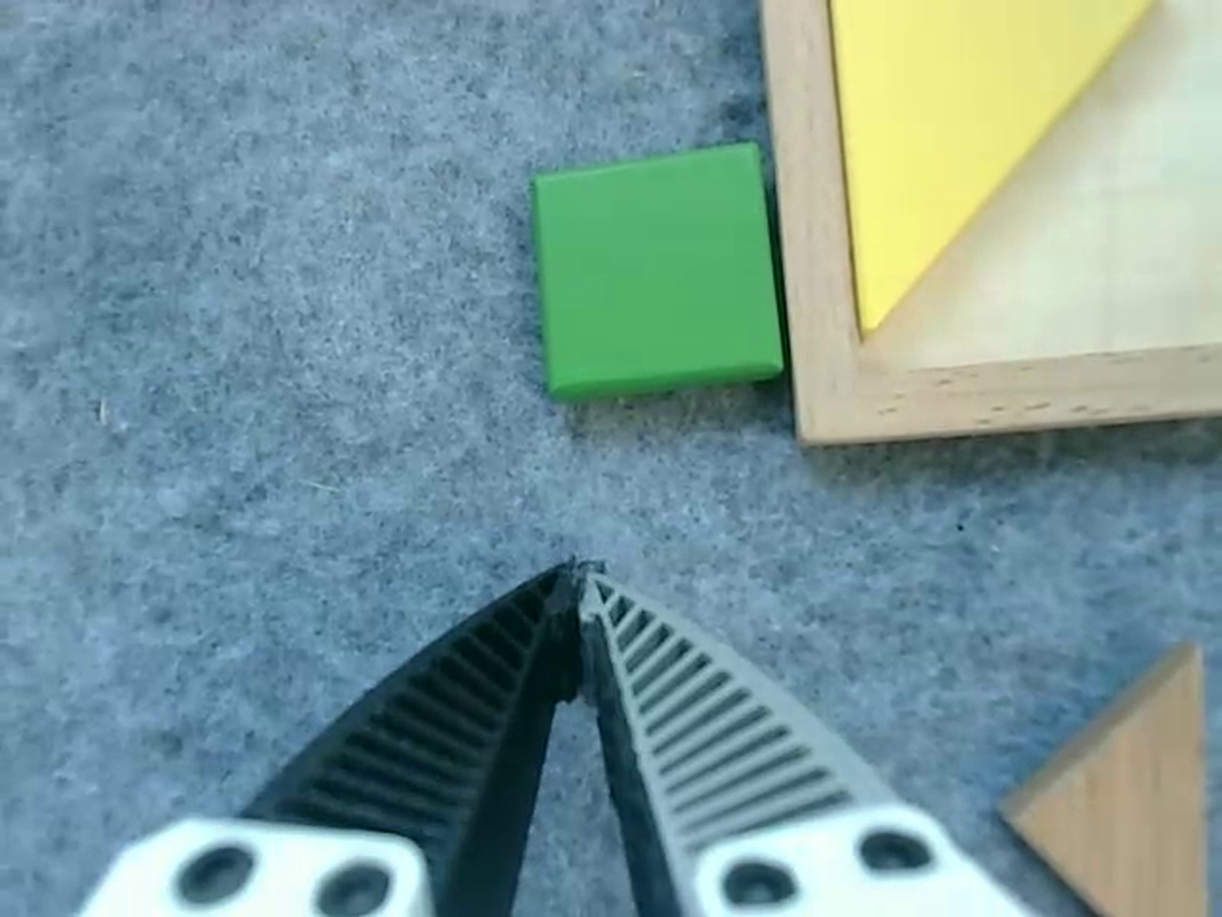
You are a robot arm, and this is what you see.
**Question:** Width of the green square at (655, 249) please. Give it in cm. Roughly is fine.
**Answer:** 3 cm

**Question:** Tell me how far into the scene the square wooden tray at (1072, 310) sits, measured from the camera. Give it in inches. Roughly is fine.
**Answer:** 5 in

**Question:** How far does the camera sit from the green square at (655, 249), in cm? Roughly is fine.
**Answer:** 12 cm

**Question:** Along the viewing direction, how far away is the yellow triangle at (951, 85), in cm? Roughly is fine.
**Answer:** 12 cm

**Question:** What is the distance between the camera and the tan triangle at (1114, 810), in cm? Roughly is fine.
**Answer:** 11 cm

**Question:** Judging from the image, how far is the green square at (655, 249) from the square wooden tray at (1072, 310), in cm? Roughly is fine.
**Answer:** 6 cm

